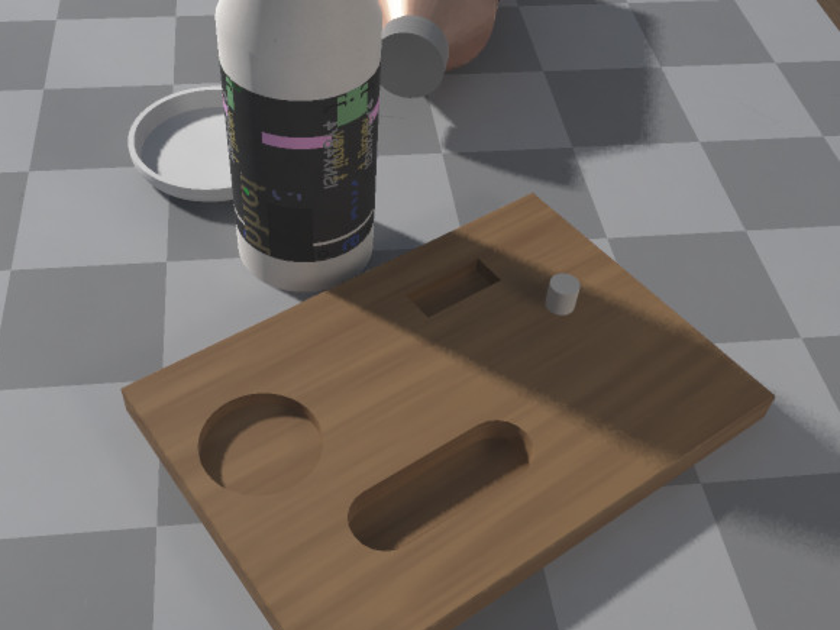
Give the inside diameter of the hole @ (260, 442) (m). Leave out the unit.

0.038

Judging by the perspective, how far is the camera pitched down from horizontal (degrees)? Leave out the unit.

47

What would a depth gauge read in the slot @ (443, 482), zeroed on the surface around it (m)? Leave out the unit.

0.010

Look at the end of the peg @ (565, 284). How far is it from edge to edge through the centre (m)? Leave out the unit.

0.010

